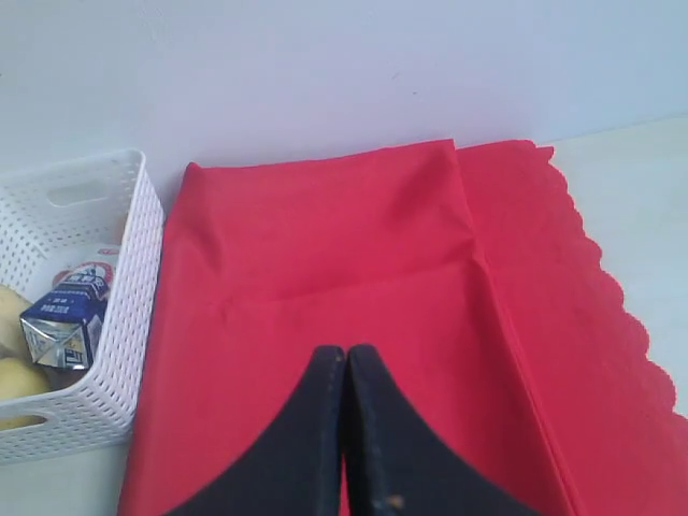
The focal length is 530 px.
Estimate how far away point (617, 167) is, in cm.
44.9
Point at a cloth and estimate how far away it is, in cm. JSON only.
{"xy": [441, 255], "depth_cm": 40.1}
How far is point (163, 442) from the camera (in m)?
0.33
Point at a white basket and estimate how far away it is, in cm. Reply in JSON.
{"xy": [60, 206], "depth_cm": 45.6}
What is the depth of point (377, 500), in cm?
6.3
